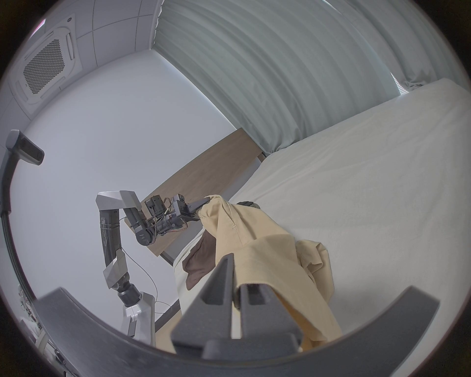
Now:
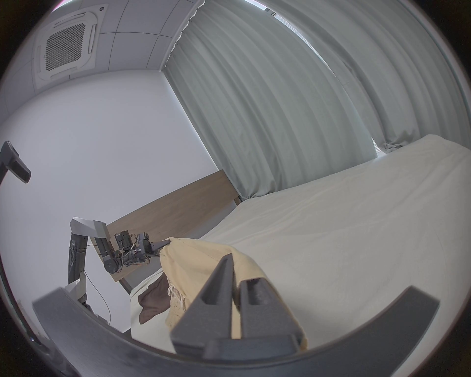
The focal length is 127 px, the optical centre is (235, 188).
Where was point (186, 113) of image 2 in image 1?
[190, 80]
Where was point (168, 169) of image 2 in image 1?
[187, 137]
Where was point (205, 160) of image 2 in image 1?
[221, 121]
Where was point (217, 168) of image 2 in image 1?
[235, 128]
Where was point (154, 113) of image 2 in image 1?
[158, 88]
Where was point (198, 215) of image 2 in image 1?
[225, 176]
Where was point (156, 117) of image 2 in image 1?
[161, 91]
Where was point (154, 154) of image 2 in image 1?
[169, 126]
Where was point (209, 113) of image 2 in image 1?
[214, 72]
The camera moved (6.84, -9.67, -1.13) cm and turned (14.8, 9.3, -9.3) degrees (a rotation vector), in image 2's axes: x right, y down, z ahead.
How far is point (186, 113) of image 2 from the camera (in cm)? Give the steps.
In image 1: (190, 80)
Lens distortion: too large to triangulate
Depth ≈ 150.7 cm
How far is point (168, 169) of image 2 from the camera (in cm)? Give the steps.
In image 1: (187, 137)
Lens distortion: too large to triangulate
Depth ≈ 121.2 cm
